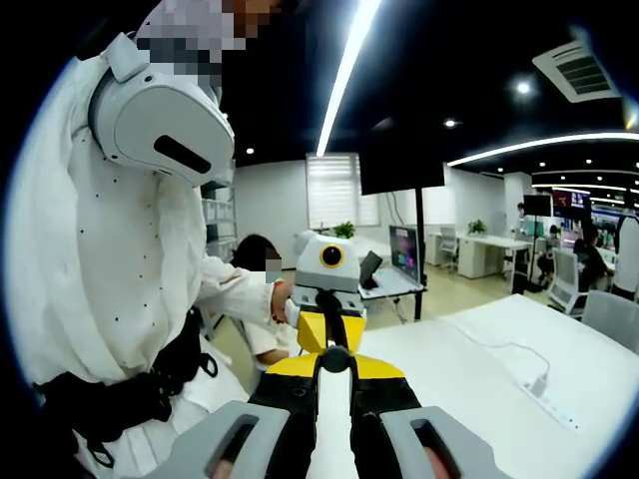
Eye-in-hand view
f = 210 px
Range to the spot at pixel (226, 242)? Use a full sentence. The camera is separated from the spot at pixel (226, 242) by 2.7 metres.
At what distance from the camera does the spot at pixel (347, 429) appear? Use a full sentence. The range from the camera to the spot at pixel (347, 429) is 0.3 metres.
Distance of the spot at pixel (258, 166) from camera < 8 metres? Yes
Is the spot at pixel (371, 307) nearer to the camera than the spot at pixel (379, 206), or the other way round? Use a full sentence. Comparing the spot at pixel (379, 206) and the spot at pixel (371, 307), the smaller distance from the camera belongs to the spot at pixel (371, 307).
Give me the range from the camera to the spot at pixel (503, 230). Use a full sentence. The estimated depth of the spot at pixel (503, 230) from the camera is 4.6 metres.
